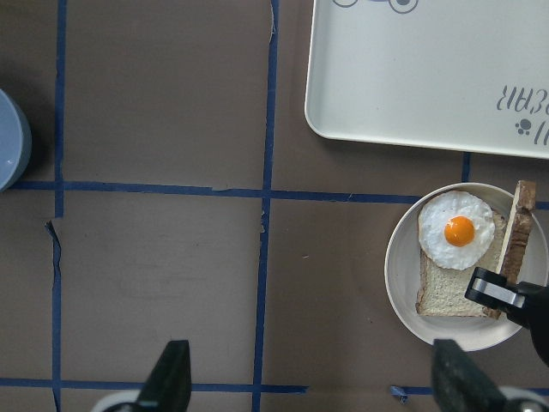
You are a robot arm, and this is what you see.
For the bread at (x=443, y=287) to end up horizontally centred in the image, which way sideways does it need to move?
=> left
How far should the tray at (x=427, y=73) move left/right, up/down and forward/back, in the camera's frame, to reach where the bread at (x=443, y=287) is? I need it in centimeters. Positive means right and up and forward.
=> (+1.8, -25.3, -0.1)
Regarding the picture, is the plate at (x=475, y=334) down or up from the fried egg?
=> down
Does the fried egg exceed the width that fits between gripper fingers opened to 6 centimeters?
=> Yes.
